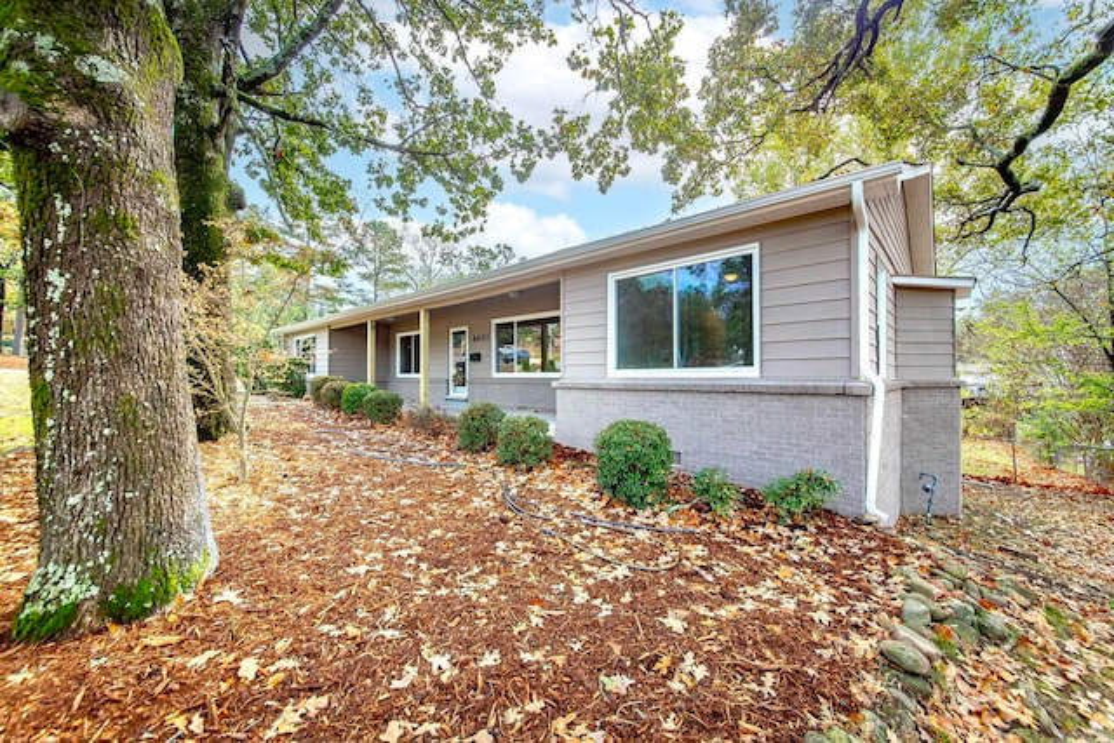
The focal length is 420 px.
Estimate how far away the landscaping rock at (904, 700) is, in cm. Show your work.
Edges: (887, 688), (916, 713)
Real span ≈ 19.4 cm
Apparent span = √((916 − 887)² + (713 − 688)²) = 38 px
Distance from the camera = focal length × real span / apparent span = 420 × 19.4 / 38 = 214.4 cm
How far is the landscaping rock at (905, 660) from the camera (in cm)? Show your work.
Edges: (880, 642), (931, 673)
Real span ≈ 33.0 cm
Apparent span = √((931 − 880)² + (673 − 642)²) = 60 px
Distance from the camera = focal length × real span / apparent span = 420 × 33.0 / 60 = 231.0 cm
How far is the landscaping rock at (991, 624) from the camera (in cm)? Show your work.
Edges: (977, 615), (1008, 638)
Real span ≈ 28.4 cm
Apparent span = √((1008 − 977)² + (638 − 615)²) = 39 px
Distance from the camera = focal length × real span / apparent span = 420 × 28.4 / 39 = 305.8 cm
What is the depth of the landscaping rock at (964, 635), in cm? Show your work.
Edges: (951, 619), (976, 647)
Real span ≈ 25.8 cm
Apparent span = √((976 − 951)² + (647 − 619)²) = 38 px
Distance from the camera = focal length × real span / apparent span = 420 × 25.8 / 38 = 285.2 cm
